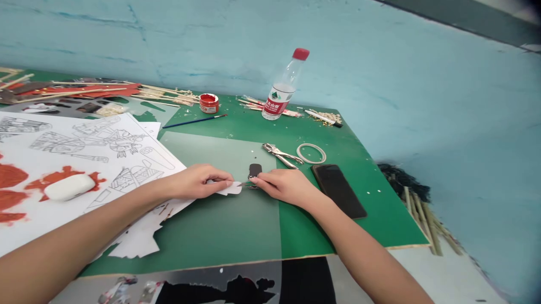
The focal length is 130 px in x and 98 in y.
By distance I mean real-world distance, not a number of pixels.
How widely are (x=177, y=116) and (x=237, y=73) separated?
28.4 centimetres

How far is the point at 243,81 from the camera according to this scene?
0.48 metres

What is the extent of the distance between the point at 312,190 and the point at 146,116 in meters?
0.47

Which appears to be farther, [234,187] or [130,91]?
[130,91]

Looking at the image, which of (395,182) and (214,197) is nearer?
(214,197)

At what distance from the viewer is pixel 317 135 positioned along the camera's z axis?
481mm

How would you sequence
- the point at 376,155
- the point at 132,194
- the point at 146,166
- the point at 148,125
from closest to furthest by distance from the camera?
the point at 132,194 < the point at 146,166 < the point at 148,125 < the point at 376,155

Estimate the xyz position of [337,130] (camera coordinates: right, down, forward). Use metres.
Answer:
(0.240, -0.106, 0.533)

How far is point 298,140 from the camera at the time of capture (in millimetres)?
438

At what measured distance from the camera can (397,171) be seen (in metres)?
1.56

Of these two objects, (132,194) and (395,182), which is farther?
(395,182)

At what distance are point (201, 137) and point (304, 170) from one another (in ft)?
0.98

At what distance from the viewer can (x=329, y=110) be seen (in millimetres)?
656

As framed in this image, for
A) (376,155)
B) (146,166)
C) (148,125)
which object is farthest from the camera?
(376,155)

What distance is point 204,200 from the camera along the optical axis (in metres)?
0.26

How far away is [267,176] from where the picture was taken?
0.864ft

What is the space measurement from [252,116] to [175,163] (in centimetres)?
29.8

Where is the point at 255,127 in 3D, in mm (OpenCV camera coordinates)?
(-48, -100, 412)

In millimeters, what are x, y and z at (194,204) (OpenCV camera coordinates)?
(-147, 137, 242)

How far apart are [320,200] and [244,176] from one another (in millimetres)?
164

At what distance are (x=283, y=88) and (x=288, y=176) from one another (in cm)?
29.5

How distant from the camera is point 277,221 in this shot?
0.868ft

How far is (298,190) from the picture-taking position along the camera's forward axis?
258 millimetres
